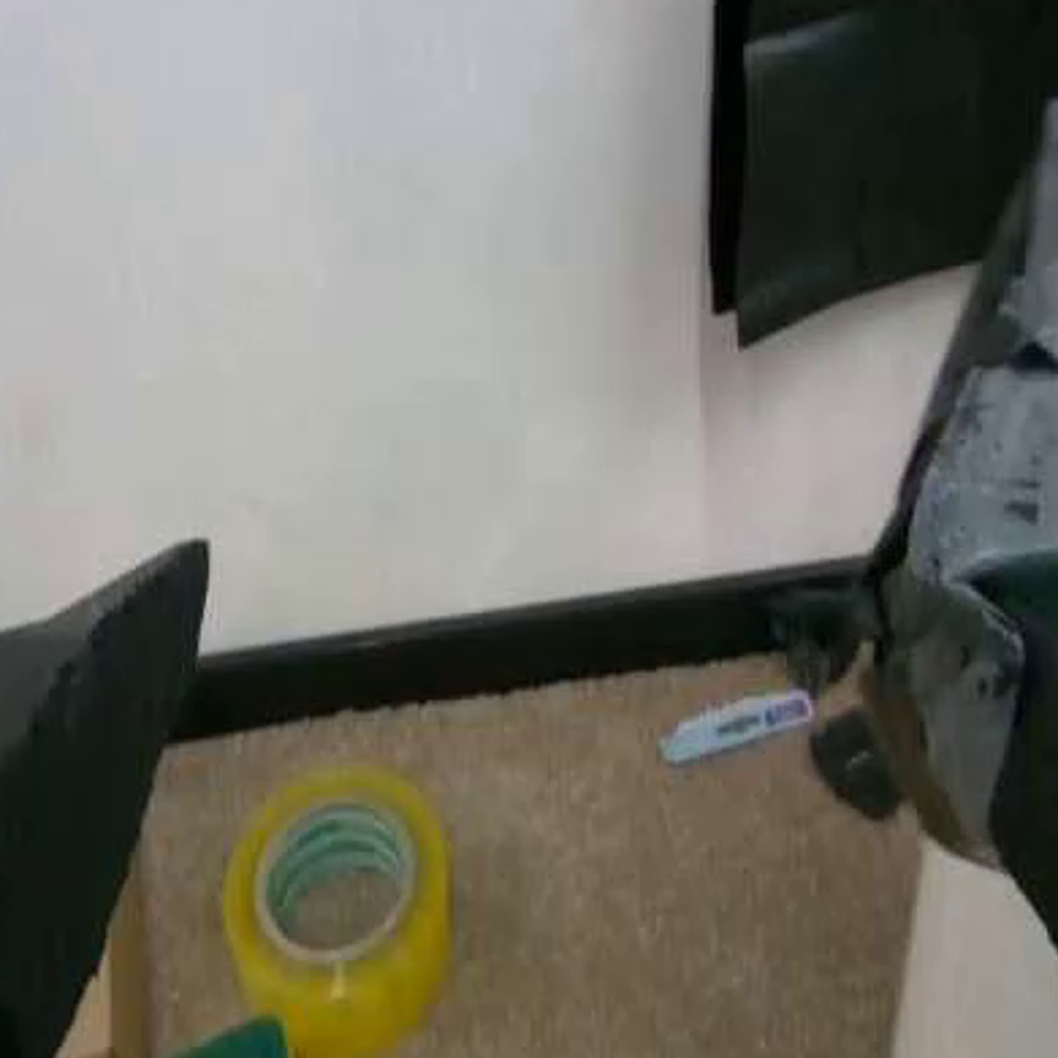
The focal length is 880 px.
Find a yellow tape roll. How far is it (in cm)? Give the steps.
Location: (348, 1002)
Endpoints: (223, 916), (448, 916)
Size in pixels = 448 − 223 = 225 px
Physical size ≈ 11.9 cm
Distance = focal length × physical size / size in pixels = 880 × 11.9 / 225 = 46.5 cm
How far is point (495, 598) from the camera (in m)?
0.585
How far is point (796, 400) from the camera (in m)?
0.548
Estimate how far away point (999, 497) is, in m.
0.121
